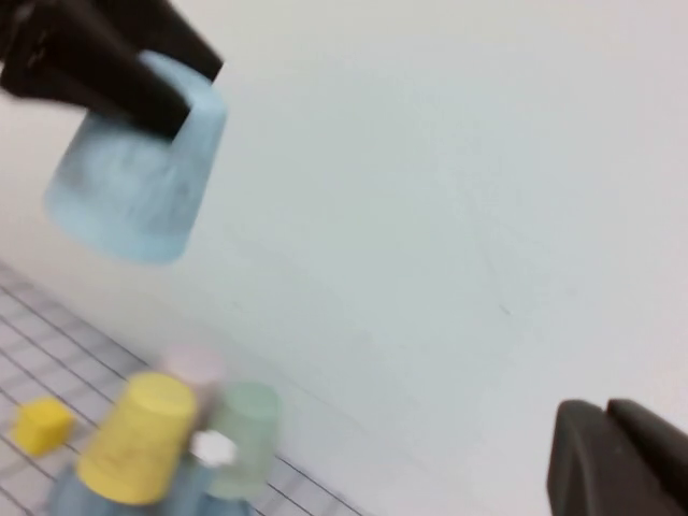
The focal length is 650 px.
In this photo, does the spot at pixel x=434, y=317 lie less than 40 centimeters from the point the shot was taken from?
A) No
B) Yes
A
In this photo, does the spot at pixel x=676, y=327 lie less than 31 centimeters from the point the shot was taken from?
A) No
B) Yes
A
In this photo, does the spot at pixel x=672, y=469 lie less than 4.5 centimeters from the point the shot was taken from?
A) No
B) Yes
A
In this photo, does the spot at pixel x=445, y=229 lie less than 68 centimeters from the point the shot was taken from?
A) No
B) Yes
B
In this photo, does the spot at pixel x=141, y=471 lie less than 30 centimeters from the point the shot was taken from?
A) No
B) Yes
A
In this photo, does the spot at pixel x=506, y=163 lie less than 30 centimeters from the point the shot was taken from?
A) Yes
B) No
B
